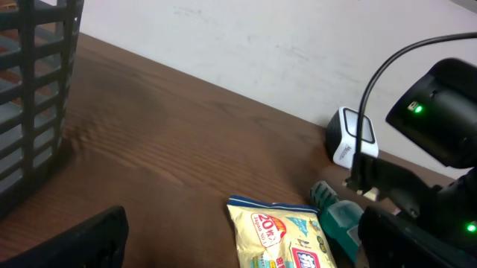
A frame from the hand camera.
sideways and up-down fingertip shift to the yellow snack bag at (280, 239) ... 44 mm right, then 141 mm down
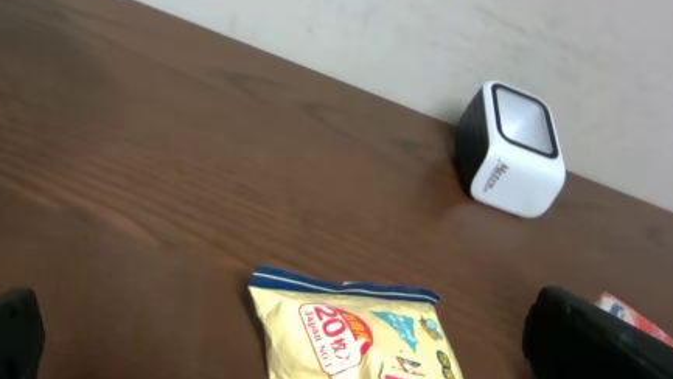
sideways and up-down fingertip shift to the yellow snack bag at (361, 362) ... 43 mm right, then 139 mm down
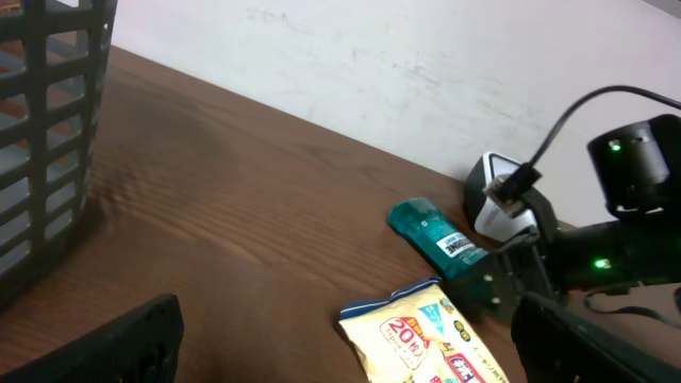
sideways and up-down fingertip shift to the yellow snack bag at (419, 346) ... 58 mm right, then 144 mm down
